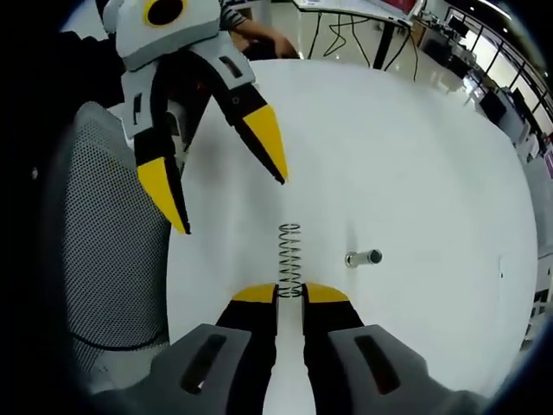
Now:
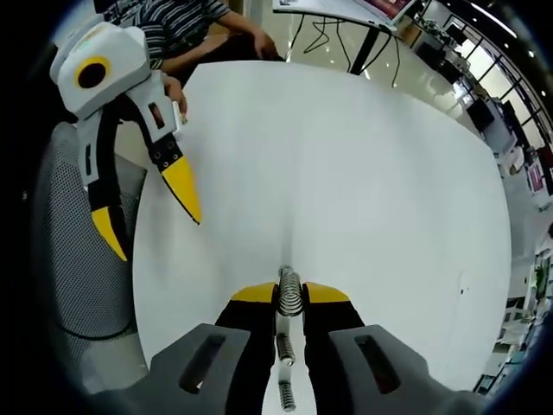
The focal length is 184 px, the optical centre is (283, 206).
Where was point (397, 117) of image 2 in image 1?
[422, 106]
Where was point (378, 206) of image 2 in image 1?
[421, 187]
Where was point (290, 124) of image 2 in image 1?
[329, 112]
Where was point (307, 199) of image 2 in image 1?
[358, 182]
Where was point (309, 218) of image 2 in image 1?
[363, 200]
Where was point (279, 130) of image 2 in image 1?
[319, 118]
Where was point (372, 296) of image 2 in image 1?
[427, 278]
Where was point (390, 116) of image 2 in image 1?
[415, 105]
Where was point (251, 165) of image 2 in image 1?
[298, 151]
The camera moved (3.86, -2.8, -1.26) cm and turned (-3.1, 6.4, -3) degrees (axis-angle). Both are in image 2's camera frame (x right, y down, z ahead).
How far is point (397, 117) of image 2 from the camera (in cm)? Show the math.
In image 1: (422, 106)
Lens distortion: too large to triangulate
Depth by eye: about 30.1 cm
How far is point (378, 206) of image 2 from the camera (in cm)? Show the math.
In image 1: (421, 187)
Lens distortion: too large to triangulate
Depth by eye: about 23.6 cm
